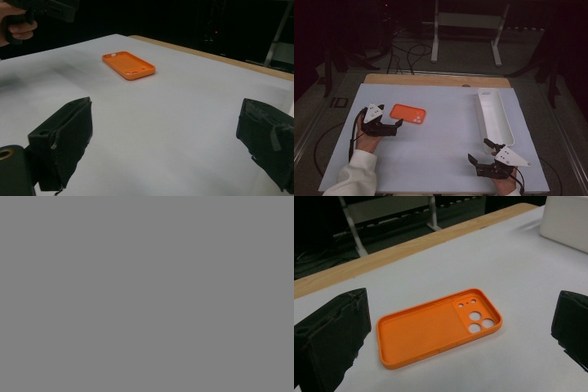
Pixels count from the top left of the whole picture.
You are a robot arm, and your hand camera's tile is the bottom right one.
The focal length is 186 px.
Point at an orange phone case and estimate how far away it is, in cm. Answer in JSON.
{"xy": [438, 325], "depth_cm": 24.2}
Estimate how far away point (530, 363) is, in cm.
20.2
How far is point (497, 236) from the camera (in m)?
0.42
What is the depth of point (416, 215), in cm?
224.5
